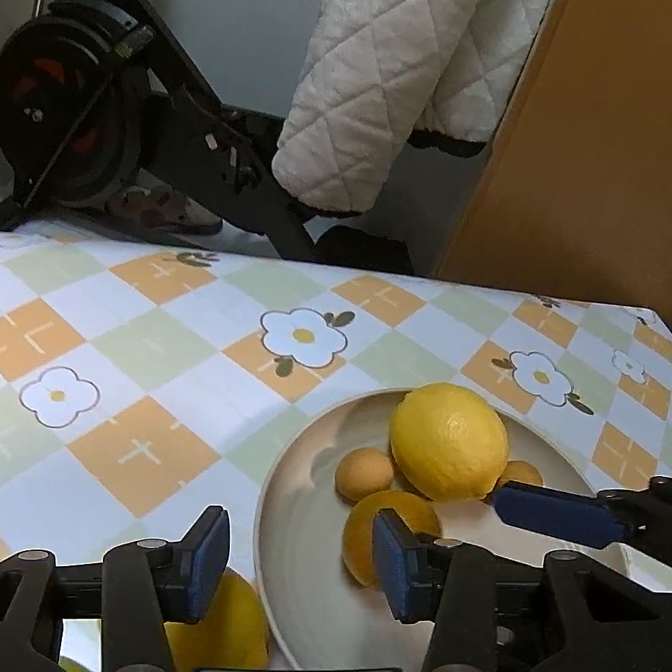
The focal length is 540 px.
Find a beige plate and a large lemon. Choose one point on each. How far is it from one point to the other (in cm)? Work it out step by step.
Beige plate: pixel (328, 622), depth ~ 21.4 cm
Large lemon: pixel (448, 440), depth ~ 23.8 cm
Difference across the image ~ 9.4 cm
Depth difference = 23.8 - 21.4 = 2.4 cm
Total distance = sqrt(difference across the image**2 + depth difference**2) = sqrt(9.4**2 + 2.4**2) = 9.7 cm
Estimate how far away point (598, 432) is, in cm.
34.3
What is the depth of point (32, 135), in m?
1.01
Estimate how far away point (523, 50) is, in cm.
56.4
